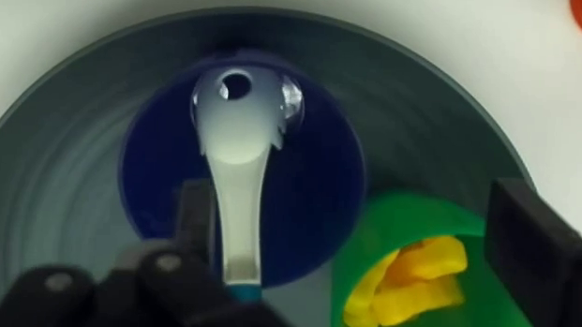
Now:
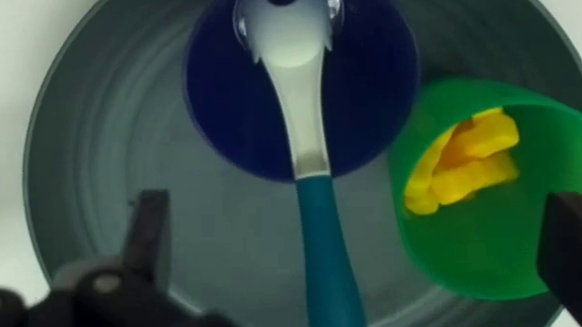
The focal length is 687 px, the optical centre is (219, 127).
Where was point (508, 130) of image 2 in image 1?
[457, 255]
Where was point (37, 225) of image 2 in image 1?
out of view
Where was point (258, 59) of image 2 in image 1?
[203, 150]
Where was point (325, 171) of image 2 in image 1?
[255, 281]
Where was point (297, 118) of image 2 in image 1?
[233, 219]
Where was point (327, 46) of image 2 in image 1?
[276, 146]
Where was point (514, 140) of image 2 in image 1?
[463, 265]
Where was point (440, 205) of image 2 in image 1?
[379, 326]
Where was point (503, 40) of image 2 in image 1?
[461, 159]
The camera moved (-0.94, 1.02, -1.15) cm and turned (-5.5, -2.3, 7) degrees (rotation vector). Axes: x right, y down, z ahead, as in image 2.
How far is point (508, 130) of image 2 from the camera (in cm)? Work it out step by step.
Match in image 1: (457, 255)
Lens distortion: small
Without the rotation = (457, 255) rotated by (5.5, 2.3, -7) degrees = (495, 158)
Shift in y = 158 − 130 = 28 px
Pixels from centre = 158 − 127 = 31 px
Depth = (focal length × move down − pixels from centre × move ahead) ÷ shift = (687 × 1.02 − 31 × (-1.15)) ÷ 28 = (700.74 − (-35.65)) ÷ 28 = 736.39 ÷ 28 = 26.3 cm
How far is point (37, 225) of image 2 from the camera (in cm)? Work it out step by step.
Match in image 1: out of view, so can't triangulate
Depth ≈ 31.1 cm
